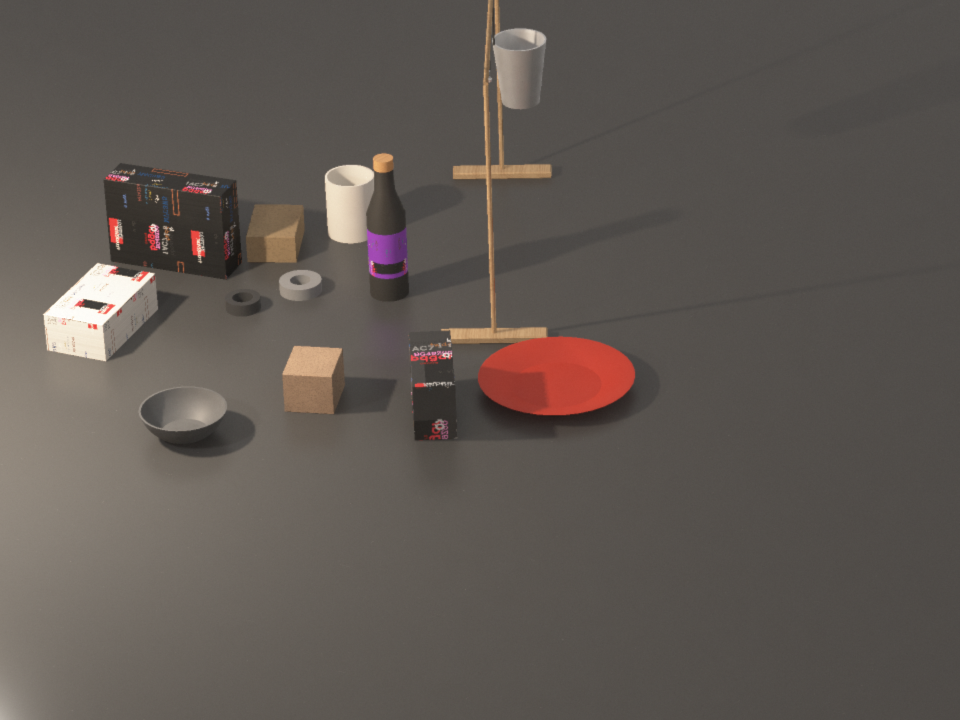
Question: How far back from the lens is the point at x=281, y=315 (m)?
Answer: 5.65 m

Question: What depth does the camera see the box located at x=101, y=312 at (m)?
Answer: 5.54 m

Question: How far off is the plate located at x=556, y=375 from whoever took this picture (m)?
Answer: 5.45 m

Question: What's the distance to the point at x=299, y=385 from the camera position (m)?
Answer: 5.37 m

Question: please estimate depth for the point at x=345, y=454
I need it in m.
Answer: 5.29 m

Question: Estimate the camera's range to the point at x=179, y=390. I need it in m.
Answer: 5.38 m

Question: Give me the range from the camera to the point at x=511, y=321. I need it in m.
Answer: 5.61 m

